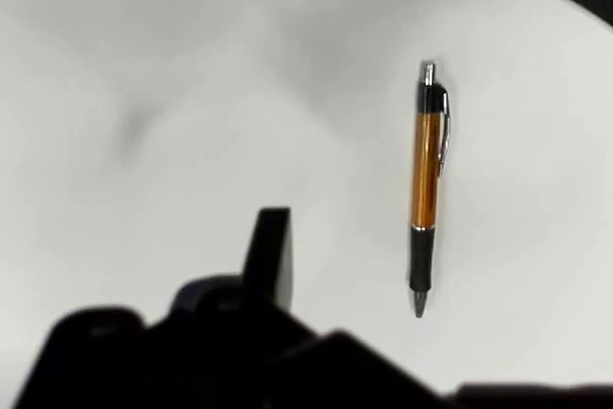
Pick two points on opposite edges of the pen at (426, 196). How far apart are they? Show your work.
Real span ≈ 13.6 cm
Endpoints: (418, 316), (435, 76)
Span in the image = √((435 - 418)² + (316 - 76)²) = 241 px
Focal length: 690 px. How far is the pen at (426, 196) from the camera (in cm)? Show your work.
Distance from the camera = focal length × real span / span in the image = 690 × 13.6 / 241 = 38.9 cm
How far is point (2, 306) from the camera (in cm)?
38.1
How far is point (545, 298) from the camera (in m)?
0.405
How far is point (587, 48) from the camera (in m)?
0.372
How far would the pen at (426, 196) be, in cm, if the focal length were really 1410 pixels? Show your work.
Distance from the camera = focal length × real span / span in the image = 1410 × 13.6 / 241 = 79.6 cm
